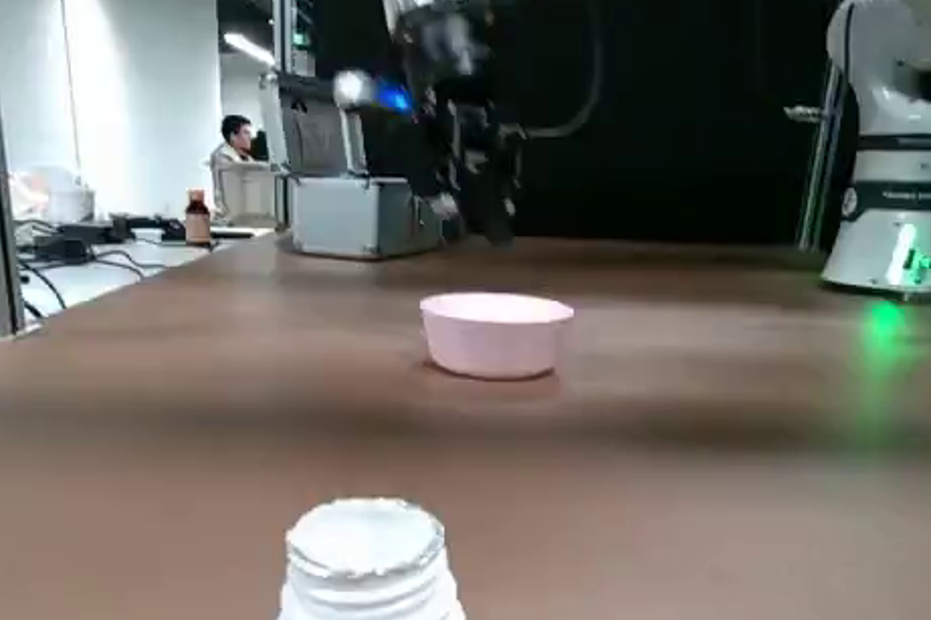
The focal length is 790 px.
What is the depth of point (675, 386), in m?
0.58
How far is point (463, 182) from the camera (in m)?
0.68
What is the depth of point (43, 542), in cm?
32.4
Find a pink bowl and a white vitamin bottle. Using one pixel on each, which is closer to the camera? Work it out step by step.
Pink bowl: at (485, 334), depth ≈ 56.7 cm
White vitamin bottle: at (372, 616), depth ≈ 12.3 cm
Comparison: 12.3 < 56.7
Closer: white vitamin bottle
